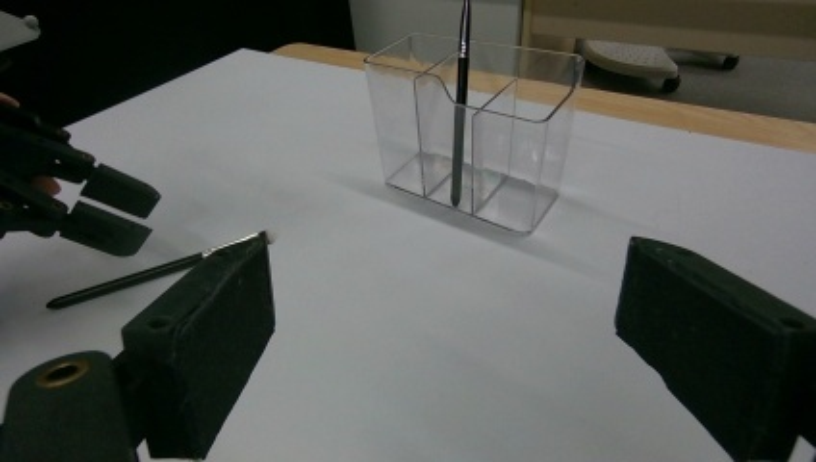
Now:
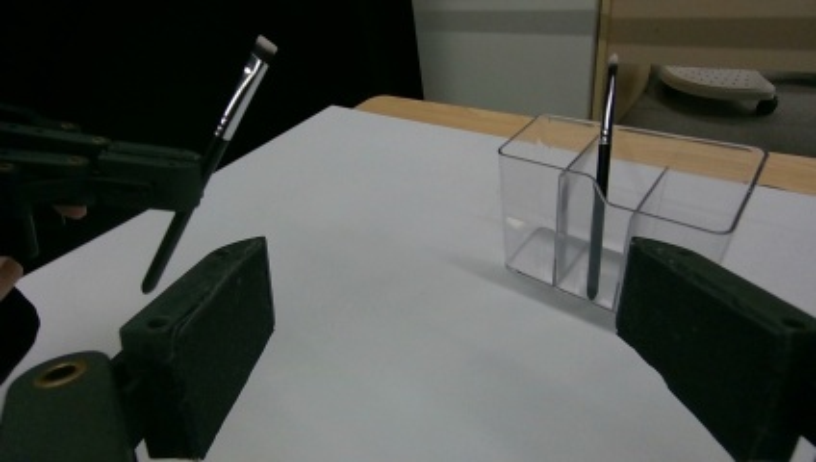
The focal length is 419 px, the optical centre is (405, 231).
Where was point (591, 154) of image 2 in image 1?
[452, 67]
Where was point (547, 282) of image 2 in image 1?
[419, 194]
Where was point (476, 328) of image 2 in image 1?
[350, 234]
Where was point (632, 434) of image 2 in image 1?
[469, 307]
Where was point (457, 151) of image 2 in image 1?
[359, 89]
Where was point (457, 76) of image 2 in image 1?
[390, 41]
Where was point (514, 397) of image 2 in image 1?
[374, 286]
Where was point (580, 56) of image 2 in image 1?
[507, 26]
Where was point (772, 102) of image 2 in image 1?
[675, 81]
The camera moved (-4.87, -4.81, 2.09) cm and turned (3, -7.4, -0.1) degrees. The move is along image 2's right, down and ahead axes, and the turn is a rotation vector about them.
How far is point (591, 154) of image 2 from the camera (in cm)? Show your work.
Match in image 1: (452, 67)
Lens distortion: small
Corrected for the turn = (452, 67) rotated by (-3, 7.4, 0.1) degrees = (507, 89)
Disparity in x = 507 - 591 = -84 px
Pixels from centre = 507 - 405 = 102 px
Depth = (focal length · move right - pixels from centre · move ahead) / disparity = (419 · (-4.87) - 102 · 2.09) / (-84) = (-2040.53 - 213.18) / (-84) = -2253.71 / (-84) = 26.8 cm
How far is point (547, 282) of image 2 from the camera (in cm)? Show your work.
Match in image 1: (419, 194)
Lens distortion: small
Corrected for the turn = (419, 194) rotated by (-3, 7.4, 0.1) degrees = (474, 216)
Disparity in x = 474 - 547 = -73 px
Pixels from centre = 474 - 405 = 69 px
Depth = (focal length · move right - pixels from centre · move ahead) / disparity = (419 · (-4.87) - 69 · 2.09) / (-73) = (-2040.53 - 144.21) / (-73) = -2184.74 / (-73) = 29.9 cm
